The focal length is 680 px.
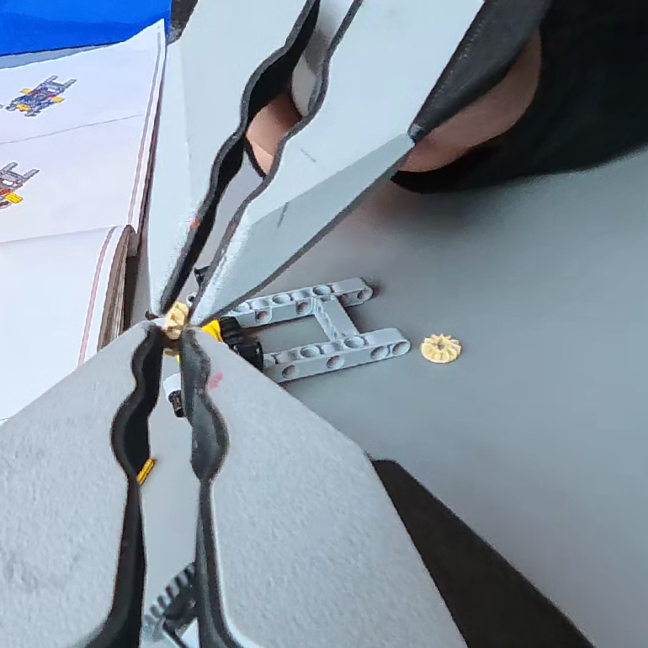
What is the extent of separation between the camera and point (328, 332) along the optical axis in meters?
0.26

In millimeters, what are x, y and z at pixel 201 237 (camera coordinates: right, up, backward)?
(-29, 19, -157)

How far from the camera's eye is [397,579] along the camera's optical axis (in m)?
0.08

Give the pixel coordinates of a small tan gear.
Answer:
[176, 319]

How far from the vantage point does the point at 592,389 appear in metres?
0.24

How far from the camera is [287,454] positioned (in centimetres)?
9.6

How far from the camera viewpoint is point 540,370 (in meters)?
0.24

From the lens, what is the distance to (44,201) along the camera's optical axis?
0.35 metres

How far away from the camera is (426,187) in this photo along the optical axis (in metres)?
0.33

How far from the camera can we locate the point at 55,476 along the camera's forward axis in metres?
0.09
